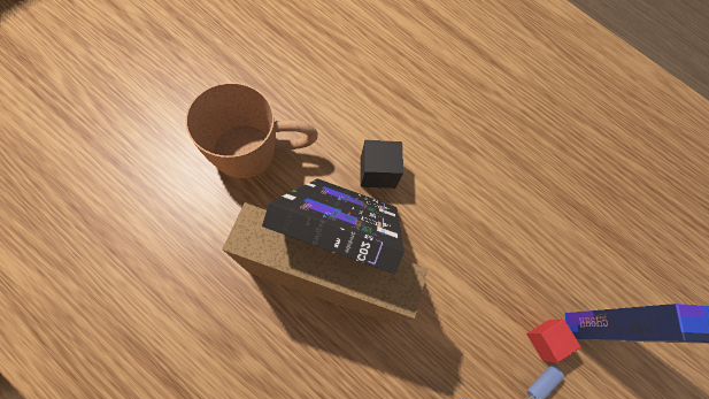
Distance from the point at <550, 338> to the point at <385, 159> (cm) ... 22 cm
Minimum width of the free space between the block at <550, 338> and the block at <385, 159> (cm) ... 19 cm
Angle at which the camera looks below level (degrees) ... 70 deg
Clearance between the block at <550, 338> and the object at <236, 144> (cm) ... 27 cm
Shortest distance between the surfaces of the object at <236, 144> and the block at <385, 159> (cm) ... 4 cm
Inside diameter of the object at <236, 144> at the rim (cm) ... 7 cm
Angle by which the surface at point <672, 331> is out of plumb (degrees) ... 0 deg
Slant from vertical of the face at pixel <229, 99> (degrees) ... 4 deg
